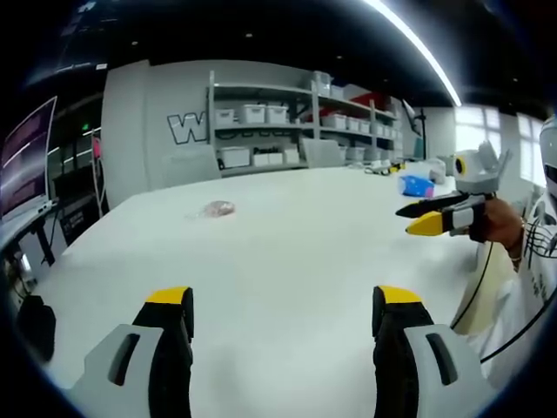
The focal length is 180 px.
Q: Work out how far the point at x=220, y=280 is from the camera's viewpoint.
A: 20.7 centimetres
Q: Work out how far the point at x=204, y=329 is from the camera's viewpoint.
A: 13.3 centimetres
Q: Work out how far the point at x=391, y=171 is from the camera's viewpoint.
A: 101.9 centimetres
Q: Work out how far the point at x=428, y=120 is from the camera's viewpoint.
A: 348.0 centimetres
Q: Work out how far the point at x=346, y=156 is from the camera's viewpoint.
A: 321.9 centimetres
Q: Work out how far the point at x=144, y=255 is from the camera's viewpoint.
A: 25.1 centimetres
